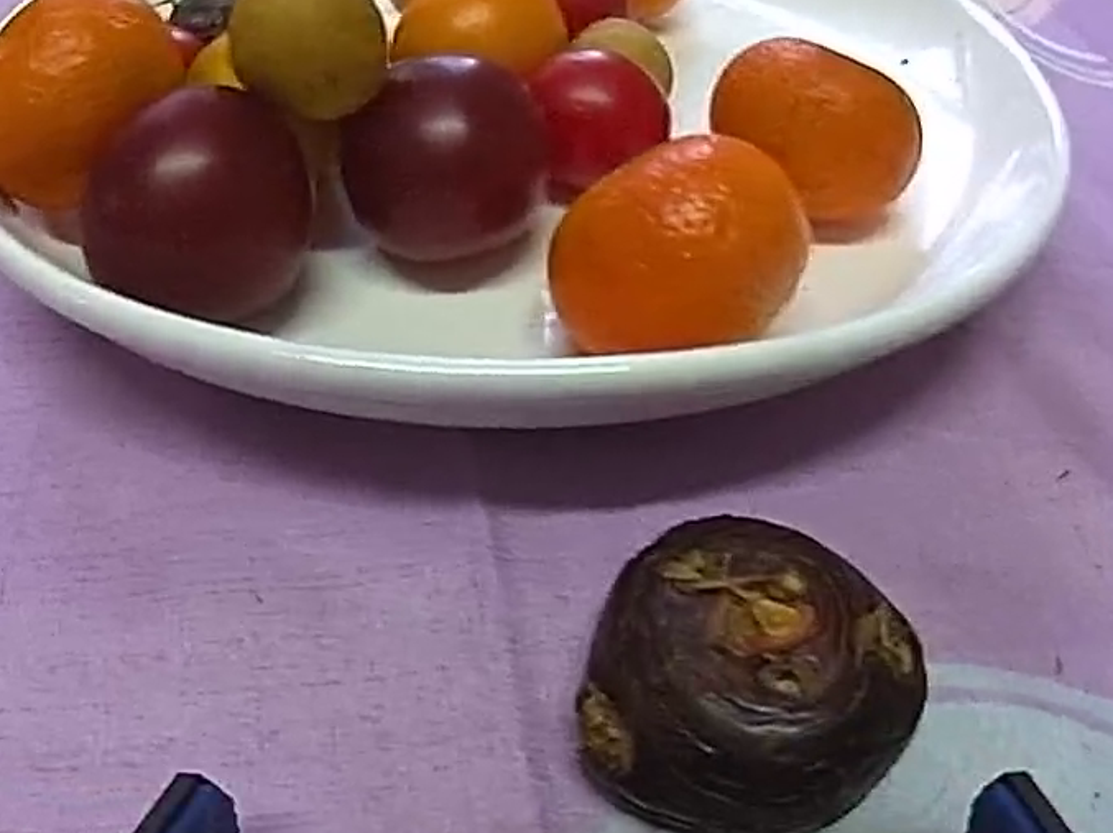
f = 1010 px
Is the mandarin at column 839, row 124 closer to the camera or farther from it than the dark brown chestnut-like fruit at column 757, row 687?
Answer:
farther
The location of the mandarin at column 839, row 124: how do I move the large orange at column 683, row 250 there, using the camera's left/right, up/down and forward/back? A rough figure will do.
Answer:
right: 3cm; up: 4cm; forward: 4cm
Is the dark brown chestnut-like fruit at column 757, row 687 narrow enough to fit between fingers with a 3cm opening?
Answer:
no
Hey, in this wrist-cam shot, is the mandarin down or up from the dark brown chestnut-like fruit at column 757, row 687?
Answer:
up
